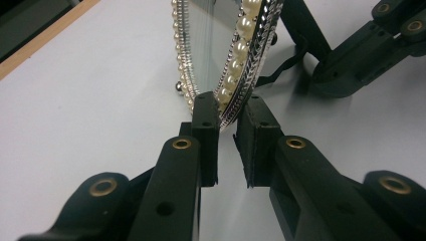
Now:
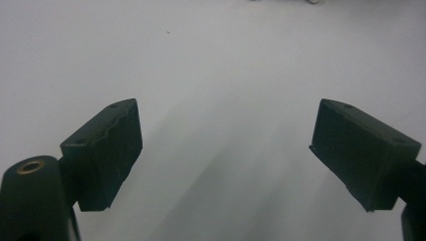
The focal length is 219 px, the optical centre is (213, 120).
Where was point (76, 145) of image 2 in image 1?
on the gripper
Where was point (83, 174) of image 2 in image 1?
on the gripper
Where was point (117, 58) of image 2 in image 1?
out of view
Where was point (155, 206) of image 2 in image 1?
out of view
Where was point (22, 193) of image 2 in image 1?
on the gripper
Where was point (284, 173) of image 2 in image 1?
out of view
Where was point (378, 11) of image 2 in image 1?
[399, 113]
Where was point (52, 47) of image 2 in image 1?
out of view
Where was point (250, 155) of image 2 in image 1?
out of view
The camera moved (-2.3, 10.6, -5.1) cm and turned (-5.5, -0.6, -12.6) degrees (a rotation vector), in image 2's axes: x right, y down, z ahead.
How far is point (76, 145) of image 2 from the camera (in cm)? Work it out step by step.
Match in image 1: it moves with the camera, so can't triangulate
Depth ~ 6.4 cm
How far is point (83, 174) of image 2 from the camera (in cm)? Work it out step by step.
Match in image 1: it moves with the camera, so can't triangulate
Depth ~ 6.6 cm
